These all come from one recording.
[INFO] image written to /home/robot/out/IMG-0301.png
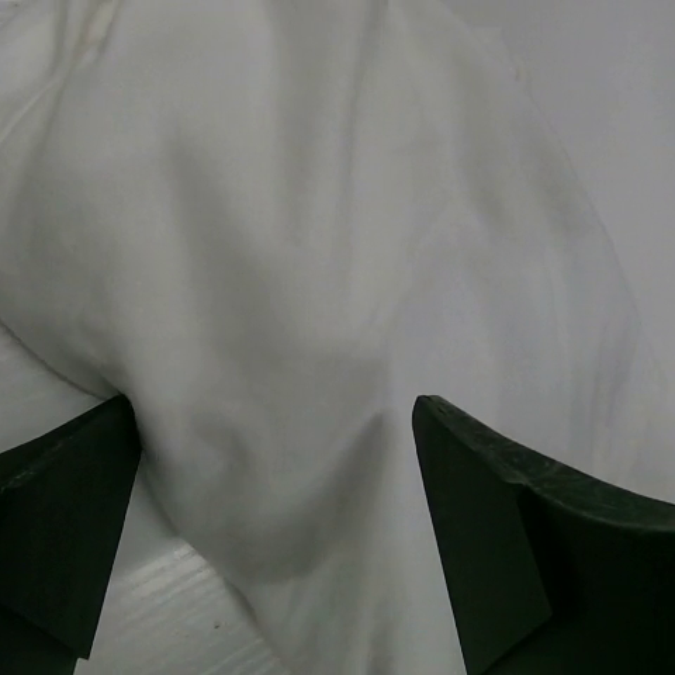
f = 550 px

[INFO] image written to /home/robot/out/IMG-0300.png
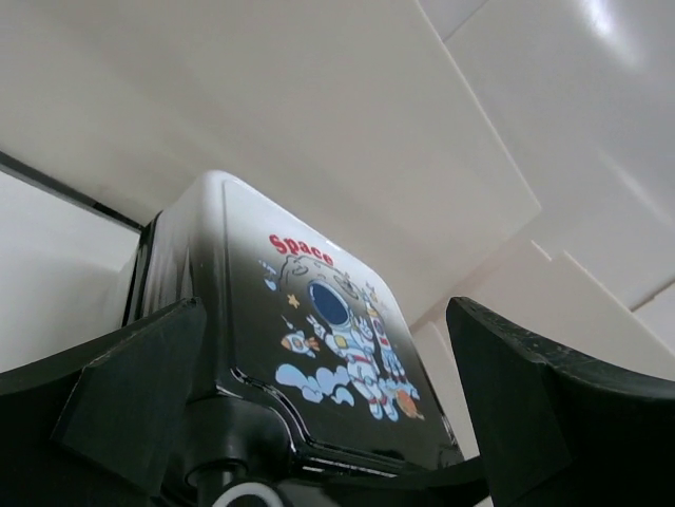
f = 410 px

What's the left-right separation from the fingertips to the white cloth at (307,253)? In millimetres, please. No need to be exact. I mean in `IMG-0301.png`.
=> right 9
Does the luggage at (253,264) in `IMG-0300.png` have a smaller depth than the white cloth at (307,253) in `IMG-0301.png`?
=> no
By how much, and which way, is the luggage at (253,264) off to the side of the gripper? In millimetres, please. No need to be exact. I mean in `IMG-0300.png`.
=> left 83
